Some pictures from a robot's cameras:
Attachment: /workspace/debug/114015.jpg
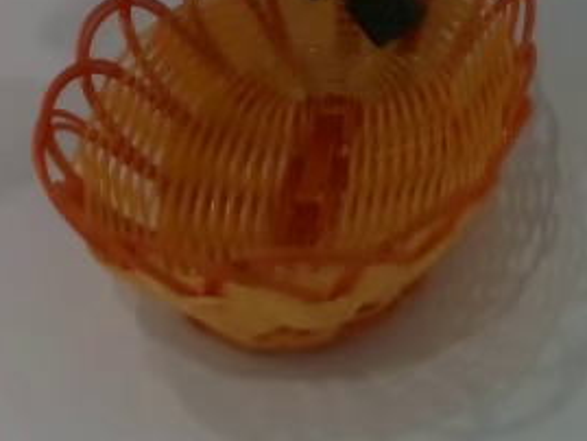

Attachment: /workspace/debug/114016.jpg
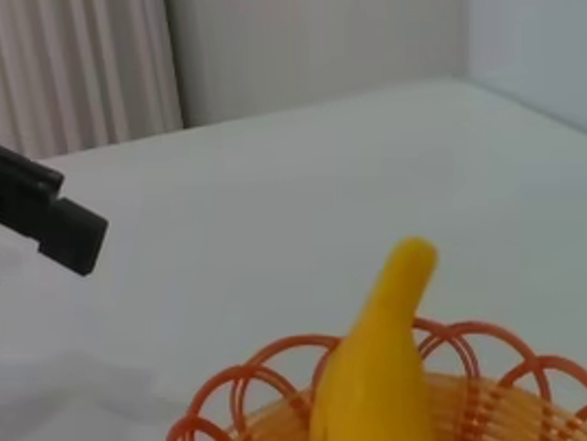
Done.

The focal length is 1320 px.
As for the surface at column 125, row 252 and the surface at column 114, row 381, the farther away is the surface at column 125, row 252.
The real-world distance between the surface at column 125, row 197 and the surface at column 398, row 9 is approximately 388 millimetres.
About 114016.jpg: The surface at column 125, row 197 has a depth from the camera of 697 millimetres.
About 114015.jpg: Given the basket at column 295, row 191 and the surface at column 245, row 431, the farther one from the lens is the basket at column 295, row 191.
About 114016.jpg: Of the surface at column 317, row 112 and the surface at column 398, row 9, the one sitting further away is the surface at column 398, row 9.
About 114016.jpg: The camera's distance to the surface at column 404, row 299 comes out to 371 millimetres.
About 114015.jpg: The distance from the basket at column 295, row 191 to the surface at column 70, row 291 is 66 millimetres.
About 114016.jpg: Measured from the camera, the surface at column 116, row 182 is 721 millimetres away.
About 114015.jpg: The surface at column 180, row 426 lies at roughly 307 millimetres from the camera.
